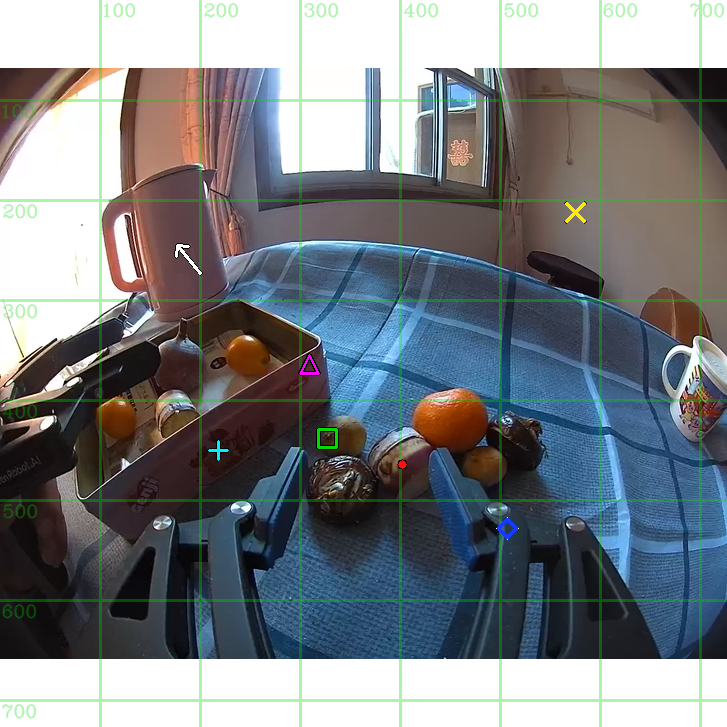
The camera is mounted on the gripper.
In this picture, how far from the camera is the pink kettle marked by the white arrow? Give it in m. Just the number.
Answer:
0.293
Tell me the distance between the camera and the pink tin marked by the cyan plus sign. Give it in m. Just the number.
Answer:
0.148
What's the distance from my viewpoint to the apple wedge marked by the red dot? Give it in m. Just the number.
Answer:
0.135
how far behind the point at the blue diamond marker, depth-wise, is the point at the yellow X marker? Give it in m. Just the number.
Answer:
1.353
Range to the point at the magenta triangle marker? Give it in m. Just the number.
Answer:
0.181
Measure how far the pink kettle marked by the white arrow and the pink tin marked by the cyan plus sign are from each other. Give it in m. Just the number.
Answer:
0.327
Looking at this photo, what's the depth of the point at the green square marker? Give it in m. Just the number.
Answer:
0.162
